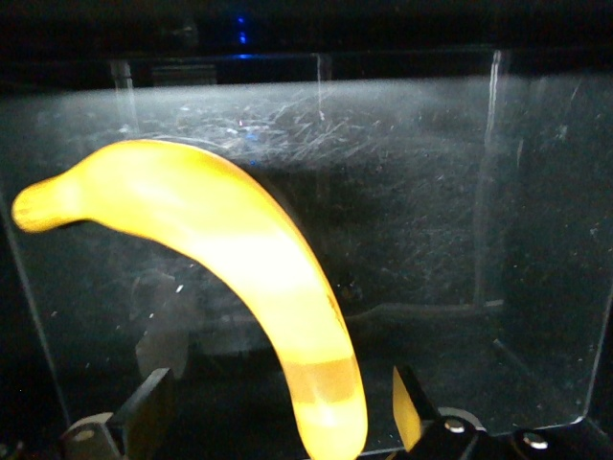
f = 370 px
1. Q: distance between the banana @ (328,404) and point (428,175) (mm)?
It's about 113 mm.
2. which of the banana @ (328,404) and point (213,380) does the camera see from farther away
I think point (213,380).
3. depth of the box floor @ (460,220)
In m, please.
Around 0.182 m.
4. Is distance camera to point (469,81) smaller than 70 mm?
no
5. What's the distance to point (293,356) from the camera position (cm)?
It's 15.2 cm away.
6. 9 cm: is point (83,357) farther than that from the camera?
yes
